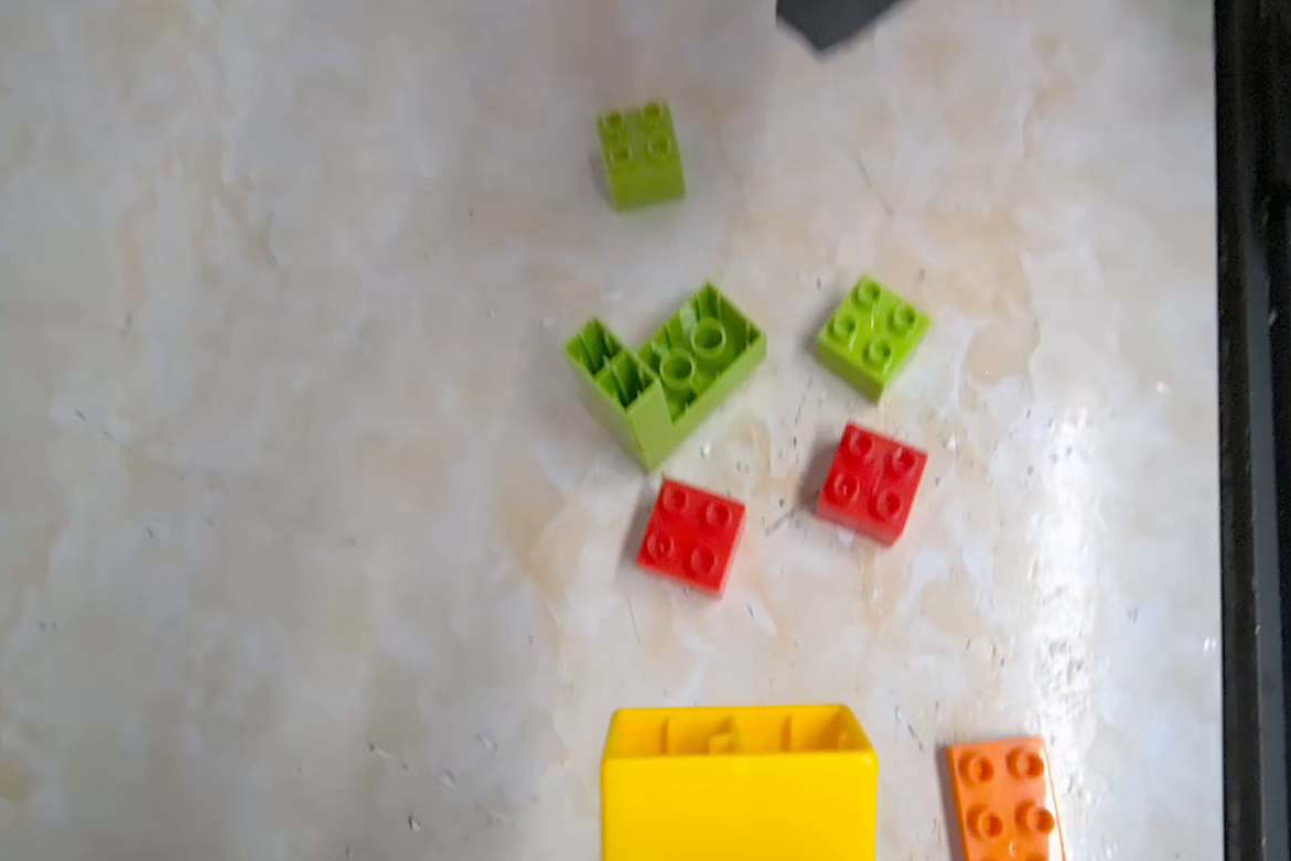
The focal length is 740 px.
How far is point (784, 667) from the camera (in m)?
0.267
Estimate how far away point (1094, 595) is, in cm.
27.0
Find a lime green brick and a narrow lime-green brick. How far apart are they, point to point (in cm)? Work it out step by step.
Lime green brick: at (653, 393), depth ≈ 23.4 cm
Narrow lime-green brick: at (873, 333), depth ≈ 27.7 cm
Gap across the image ≈ 8.3 cm
Depth gap = 27.7 - 23.4 = 4.3 cm
Straight-line distance = sqrt(gap across the image^2 + depth gap^2) = sqrt(8.3^2 + 4.3^2) = 9.3 cm
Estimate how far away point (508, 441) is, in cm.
29.2
